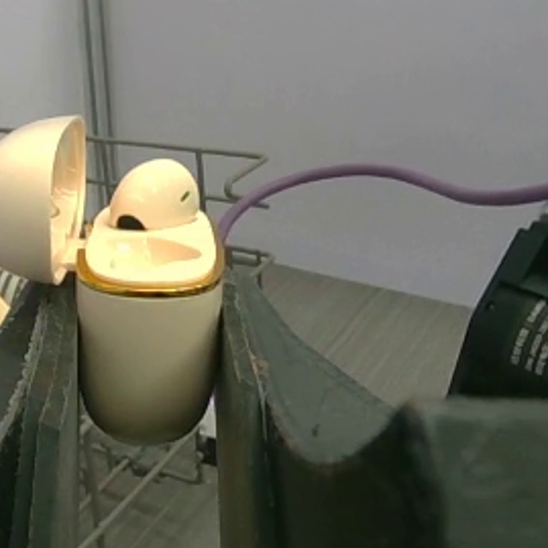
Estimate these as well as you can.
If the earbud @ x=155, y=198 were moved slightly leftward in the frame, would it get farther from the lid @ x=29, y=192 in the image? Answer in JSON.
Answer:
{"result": "no"}
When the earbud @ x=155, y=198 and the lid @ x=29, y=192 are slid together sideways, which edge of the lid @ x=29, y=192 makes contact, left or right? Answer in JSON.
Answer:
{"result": "right"}
